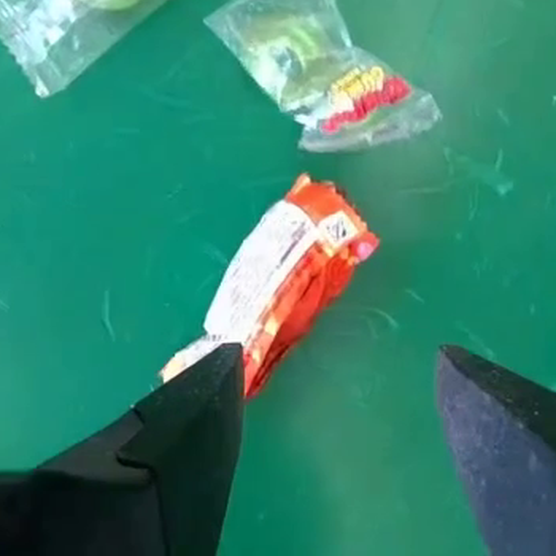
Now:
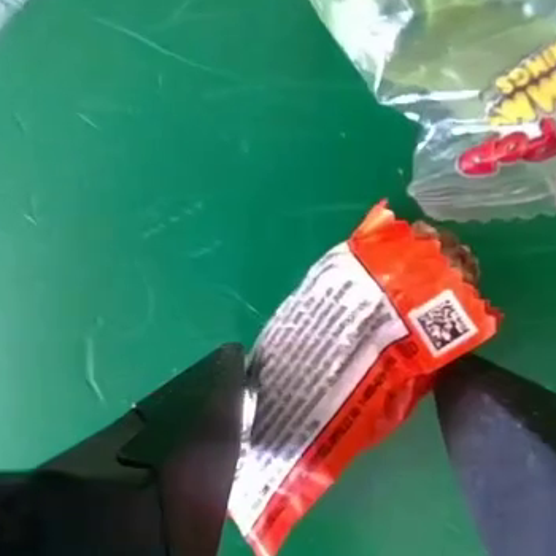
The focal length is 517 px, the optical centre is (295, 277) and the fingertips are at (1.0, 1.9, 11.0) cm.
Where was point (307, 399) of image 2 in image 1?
[261, 283]
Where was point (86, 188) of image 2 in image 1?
[110, 182]
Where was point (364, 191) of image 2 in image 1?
[280, 169]
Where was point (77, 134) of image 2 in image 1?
[105, 149]
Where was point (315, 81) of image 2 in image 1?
[246, 106]
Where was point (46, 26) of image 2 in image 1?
[90, 87]
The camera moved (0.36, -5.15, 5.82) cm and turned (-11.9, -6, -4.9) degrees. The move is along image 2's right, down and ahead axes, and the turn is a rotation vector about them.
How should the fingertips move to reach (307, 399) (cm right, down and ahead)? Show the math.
In image 1: (261, 283)
Lens distortion: small
With the camera's turn undone = (261, 283) rotated by (11.9, 6, 4.9) degrees = (319, 174)
Disparity in y = 174 − 399 = -225 px
Pixels from centre = 174 − 277 = -103 px
Depth = (focal length × move down − pixels from centre × move ahead) ÷ disparity = (517 × (-5.15) − (-103) × 5.82) ÷ (-225) = (-2662.55 − (-599.46)) ÷ (-225) = -2063.09 ÷ (-225) = 9.2 cm
Right of the camera = (x − centre x) × depth ÷ focal length = (307 − 295) × 9.2 ÷ 517 = 0.2 cm
Down from the camera = (y − centre y) × depth ÷ focal length = (399 − 277) × 9.2 ÷ 517 = 2.2 cm
Offset = (right, down, depth) − fingertips = (0.2, 2.2, 9.2) − (1.0, 1.9, 11.0) = (-0.8, 0.3, -1.8) cm
Is that point where the fingertips would close? yes
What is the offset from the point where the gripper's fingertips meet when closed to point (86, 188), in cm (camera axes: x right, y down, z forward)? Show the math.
In image 1: (110, 182)
Lens distortion: small
With the camera's turn undone = (110, 182) rotated by (11.9, 6, 4.9) degrees = (173, 56)
Disparity in y = 56 − 188 = -132 px
Pixels from centre = 56 − 277 = -221 px
Depth = (focal length × move down − pixels from centre × move ahead) ÷ disparity = (517 × (-5.15) − (-221) × 5.82) ÷ (-132) = (-2662.55 − (-1286.22)) ÷ (-132) = -1376.33 ÷ (-132) = 10.4 cm
Right of the camera = (x − centre x) × depth ÷ focal length = (86 − 295) × 10.4 ÷ 517 = -4.2 cm
Down from the camera = (y − centre y) × depth ÷ focal length = (188 − 277) × 10.4 ÷ 517 = -1.8 cm
Offset = (right, down, depth) − fingertips = (-4.2, -1.8, 10.4) − (1.0, 1.9, 11.0) = (-5.2, -3.7, -0.6) cm
Is that point where the fingertips would close? no
